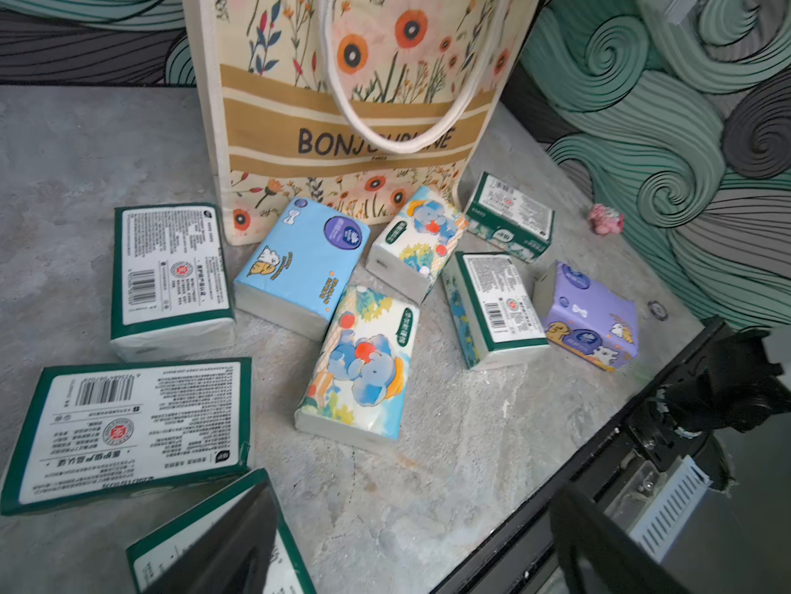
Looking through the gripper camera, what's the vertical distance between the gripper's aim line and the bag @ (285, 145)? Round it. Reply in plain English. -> Jog 7 cm up.
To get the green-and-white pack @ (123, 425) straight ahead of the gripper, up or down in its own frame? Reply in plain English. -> For pointing at the green-and-white pack @ (123, 425), the required vertical shift in the gripper's frame is down.
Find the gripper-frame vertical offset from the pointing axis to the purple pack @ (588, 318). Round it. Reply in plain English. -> For the arm to point straight at the purple pack @ (588, 318), its up/down shift in the tool frame is 13 cm down.
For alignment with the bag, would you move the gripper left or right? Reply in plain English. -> Hmm, left.
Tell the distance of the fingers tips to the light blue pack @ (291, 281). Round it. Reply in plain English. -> Around 28 cm to the light blue pack @ (291, 281).
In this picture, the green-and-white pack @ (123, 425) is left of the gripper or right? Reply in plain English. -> The answer is left.
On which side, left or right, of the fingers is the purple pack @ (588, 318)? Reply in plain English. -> Right, I think.
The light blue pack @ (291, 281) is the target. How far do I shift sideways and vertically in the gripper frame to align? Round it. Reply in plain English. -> To line the gripper up with the light blue pack @ (291, 281) in its own frame, it should move 12 cm left and 5 cm down.
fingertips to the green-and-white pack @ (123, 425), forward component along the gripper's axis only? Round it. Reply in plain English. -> 11 cm in the pointing direction.
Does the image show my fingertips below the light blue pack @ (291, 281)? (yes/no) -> Yes.
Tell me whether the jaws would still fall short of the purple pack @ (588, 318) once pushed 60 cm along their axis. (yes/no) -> no
